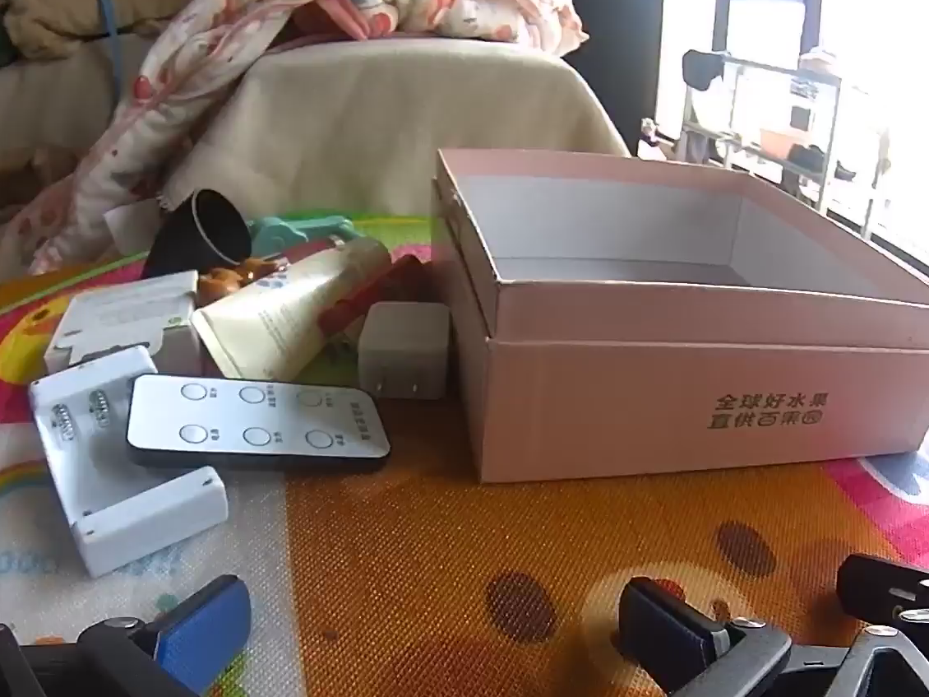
Tell me the width of the small white charger at (405, 336) in the real world. I need it in cm.
Answer: 3.3cm
camera to the small white box at (127, 512) distance pls
I need it in cm.
Answer: 15.6cm
What's the length of the vector from the pink box at (647, 314) to the small white charger at (405, 336), in cm?
Answer: 9.8cm
Depth-wise, the small white charger at (405, 336) or the pink box at (647, 314): which comes first?
Answer: the pink box
